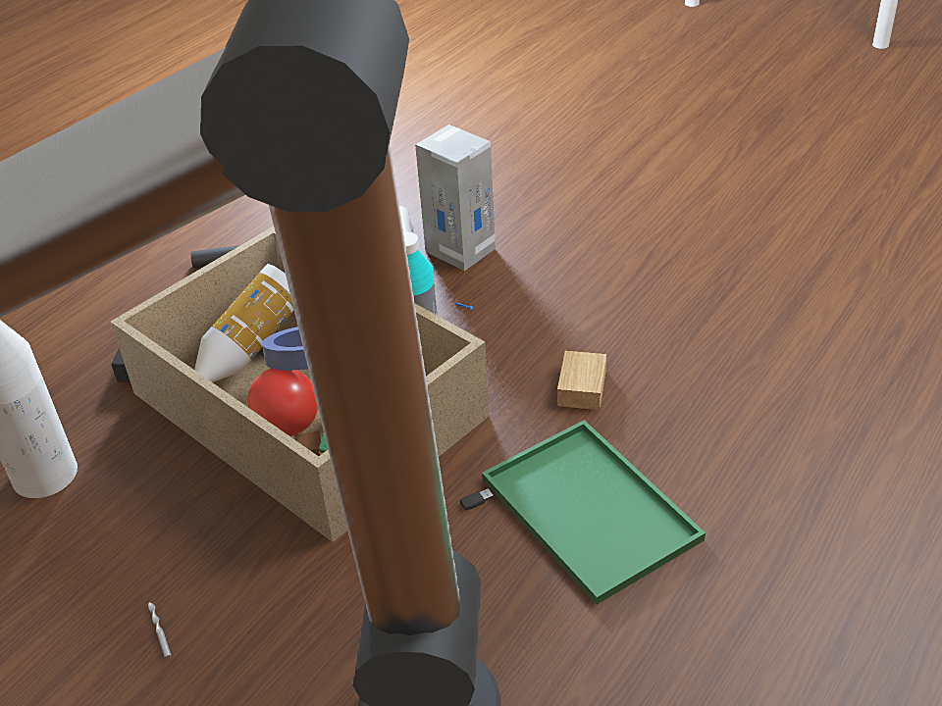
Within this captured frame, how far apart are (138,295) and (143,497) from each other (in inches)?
15.69

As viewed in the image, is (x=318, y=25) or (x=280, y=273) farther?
(x=280, y=273)

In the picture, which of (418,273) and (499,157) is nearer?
(418,273)

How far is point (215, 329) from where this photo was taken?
141.4 cm

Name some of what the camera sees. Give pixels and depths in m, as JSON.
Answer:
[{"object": "plug", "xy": [476, 499], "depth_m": 1.287}, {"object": "block", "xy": [582, 379], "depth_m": 1.399}]

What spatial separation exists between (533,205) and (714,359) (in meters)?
0.430

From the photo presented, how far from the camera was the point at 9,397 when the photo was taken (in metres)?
1.234

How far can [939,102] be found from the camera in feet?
6.293

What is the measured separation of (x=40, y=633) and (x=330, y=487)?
0.335m

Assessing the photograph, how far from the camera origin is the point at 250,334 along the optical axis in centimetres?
141.5

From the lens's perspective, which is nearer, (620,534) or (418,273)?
(620,534)

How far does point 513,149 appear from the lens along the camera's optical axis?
1872 millimetres

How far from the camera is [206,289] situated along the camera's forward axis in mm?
1466

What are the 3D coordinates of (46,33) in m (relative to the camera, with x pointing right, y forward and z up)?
(-0.858, 2.303, 0.646)

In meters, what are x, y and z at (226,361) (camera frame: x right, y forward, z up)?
(-0.302, 1.406, -0.010)

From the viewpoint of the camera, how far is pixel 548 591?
1.196 meters

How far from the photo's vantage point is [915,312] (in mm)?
1508

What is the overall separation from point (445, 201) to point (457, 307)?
0.147 metres
